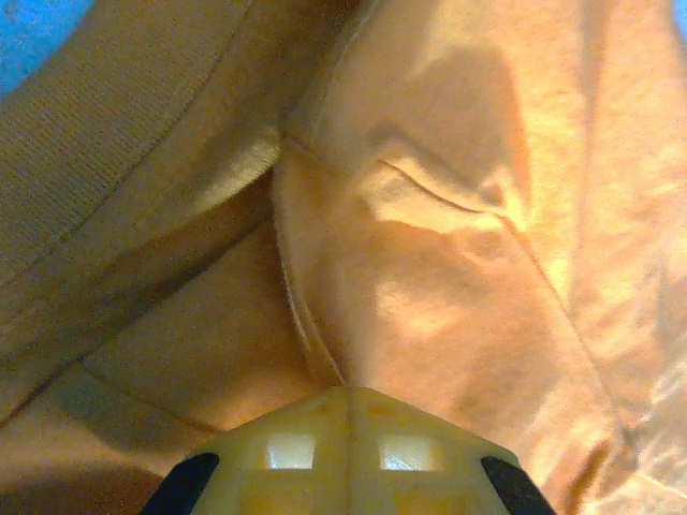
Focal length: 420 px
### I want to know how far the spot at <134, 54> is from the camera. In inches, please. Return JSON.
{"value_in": 2.8}

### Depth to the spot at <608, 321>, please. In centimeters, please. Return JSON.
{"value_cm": 14.6}

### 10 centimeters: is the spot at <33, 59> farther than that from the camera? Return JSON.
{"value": false}

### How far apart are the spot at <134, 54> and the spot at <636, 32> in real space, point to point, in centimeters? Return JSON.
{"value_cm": 11.2}

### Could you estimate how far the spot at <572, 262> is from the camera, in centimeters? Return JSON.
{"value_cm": 12.6}

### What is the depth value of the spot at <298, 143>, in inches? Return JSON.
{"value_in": 3.2}

